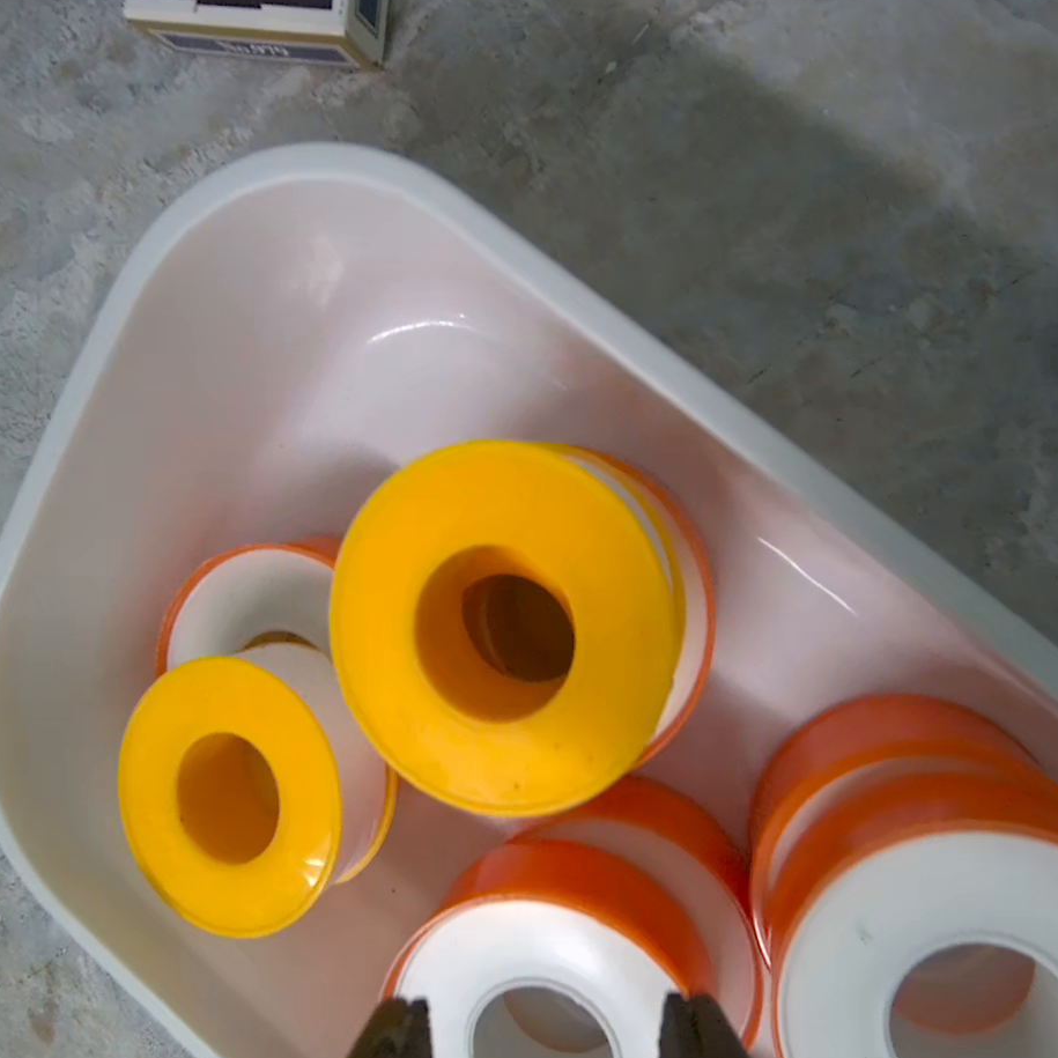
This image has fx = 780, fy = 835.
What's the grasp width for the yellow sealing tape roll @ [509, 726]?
Roughly 2.5 inches
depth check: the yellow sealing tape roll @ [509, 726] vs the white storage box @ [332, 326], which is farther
The white storage box
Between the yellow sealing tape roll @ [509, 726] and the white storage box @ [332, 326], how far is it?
Roughly 4.3 inches
